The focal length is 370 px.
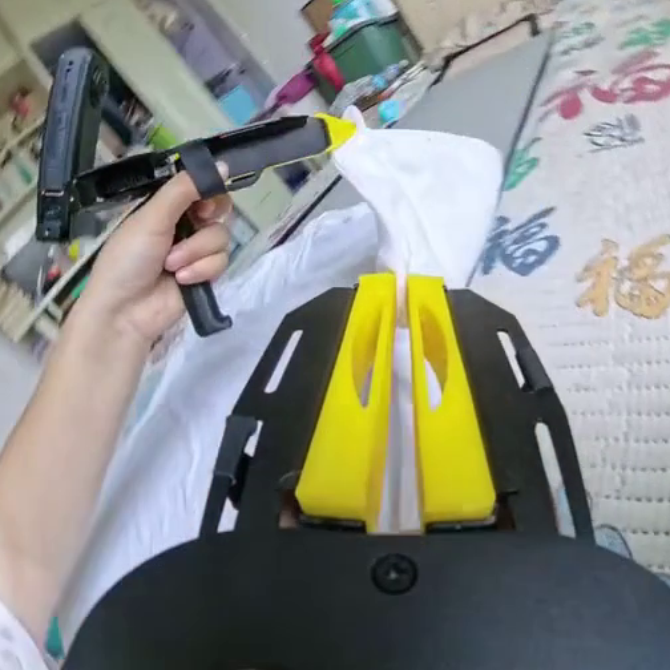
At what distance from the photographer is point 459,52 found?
4.028ft

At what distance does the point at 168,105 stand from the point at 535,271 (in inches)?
117.80

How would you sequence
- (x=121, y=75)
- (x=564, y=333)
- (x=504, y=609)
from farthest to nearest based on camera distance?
1. (x=121, y=75)
2. (x=564, y=333)
3. (x=504, y=609)

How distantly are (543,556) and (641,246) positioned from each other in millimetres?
244

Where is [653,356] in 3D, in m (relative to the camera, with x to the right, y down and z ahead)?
(0.167, 0.017, 0.152)

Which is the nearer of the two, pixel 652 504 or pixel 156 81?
pixel 652 504

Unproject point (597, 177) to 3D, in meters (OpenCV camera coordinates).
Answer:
(0.232, -0.137, 0.258)

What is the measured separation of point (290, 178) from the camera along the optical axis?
3226 mm

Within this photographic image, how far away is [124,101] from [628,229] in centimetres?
321.2

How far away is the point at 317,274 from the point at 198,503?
1.022 feet

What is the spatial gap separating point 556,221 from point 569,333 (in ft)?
0.40

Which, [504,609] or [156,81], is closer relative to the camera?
[504,609]

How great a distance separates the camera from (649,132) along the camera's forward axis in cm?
23.7

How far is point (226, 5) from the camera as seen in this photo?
215.9cm

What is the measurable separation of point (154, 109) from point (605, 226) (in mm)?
3007

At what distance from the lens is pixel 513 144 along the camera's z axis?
394 millimetres

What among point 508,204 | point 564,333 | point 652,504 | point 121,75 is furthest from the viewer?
point 121,75

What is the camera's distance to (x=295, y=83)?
206.6 centimetres

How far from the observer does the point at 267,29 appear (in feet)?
7.20

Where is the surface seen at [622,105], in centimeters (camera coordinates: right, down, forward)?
(32.3, -25.7, 28.8)

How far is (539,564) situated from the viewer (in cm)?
4.5

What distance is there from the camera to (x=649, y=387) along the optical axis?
147 millimetres

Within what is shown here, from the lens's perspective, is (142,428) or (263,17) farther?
(263,17)
